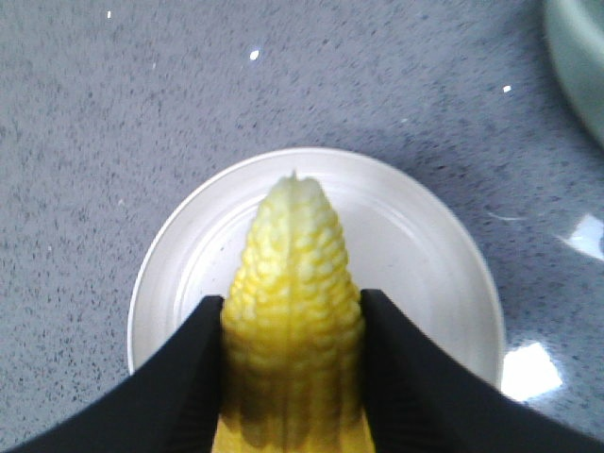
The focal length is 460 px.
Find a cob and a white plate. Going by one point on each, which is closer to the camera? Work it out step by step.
Cob: pixel (290, 318), depth ~ 9.8 cm
White plate: pixel (411, 250), depth ~ 24.8 cm
Depths: 9.8 < 24.8
Closer to the camera: cob
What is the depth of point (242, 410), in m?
0.11
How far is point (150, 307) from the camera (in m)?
0.27
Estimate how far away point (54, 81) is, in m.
0.34
